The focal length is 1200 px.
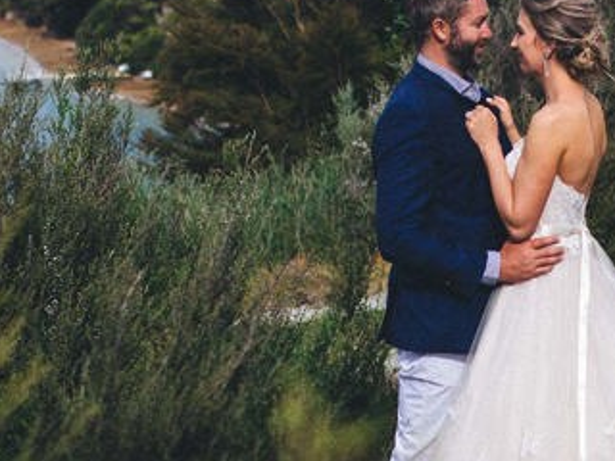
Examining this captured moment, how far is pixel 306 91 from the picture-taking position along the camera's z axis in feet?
45.3

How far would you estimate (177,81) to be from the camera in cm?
1478

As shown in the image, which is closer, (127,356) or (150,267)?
(127,356)

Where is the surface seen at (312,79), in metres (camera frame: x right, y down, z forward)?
(0.06, -1.73, 13.76)

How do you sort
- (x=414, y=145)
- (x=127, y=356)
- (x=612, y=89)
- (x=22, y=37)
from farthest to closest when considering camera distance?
(x=22, y=37) > (x=612, y=89) > (x=127, y=356) > (x=414, y=145)

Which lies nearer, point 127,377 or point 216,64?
point 127,377

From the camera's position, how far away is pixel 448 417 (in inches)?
150

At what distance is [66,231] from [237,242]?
0.75m

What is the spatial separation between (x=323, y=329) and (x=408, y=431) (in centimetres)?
179

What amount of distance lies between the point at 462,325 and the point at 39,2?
37.2m

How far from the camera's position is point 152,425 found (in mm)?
3546

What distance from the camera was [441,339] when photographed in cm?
380

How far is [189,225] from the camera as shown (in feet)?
20.5

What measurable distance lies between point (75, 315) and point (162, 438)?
123cm

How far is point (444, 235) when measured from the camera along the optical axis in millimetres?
3729

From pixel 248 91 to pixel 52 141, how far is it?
322 inches

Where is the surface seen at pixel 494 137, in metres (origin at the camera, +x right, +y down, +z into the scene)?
(0.57, -0.28, 3.59)

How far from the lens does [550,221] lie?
150 inches

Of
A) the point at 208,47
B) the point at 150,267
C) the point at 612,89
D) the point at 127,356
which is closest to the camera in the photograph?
the point at 127,356

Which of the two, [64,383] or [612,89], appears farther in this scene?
[612,89]

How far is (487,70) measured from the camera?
9046mm

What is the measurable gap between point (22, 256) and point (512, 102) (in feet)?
12.5

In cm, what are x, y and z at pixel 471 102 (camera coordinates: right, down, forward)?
(51, -40, 372)
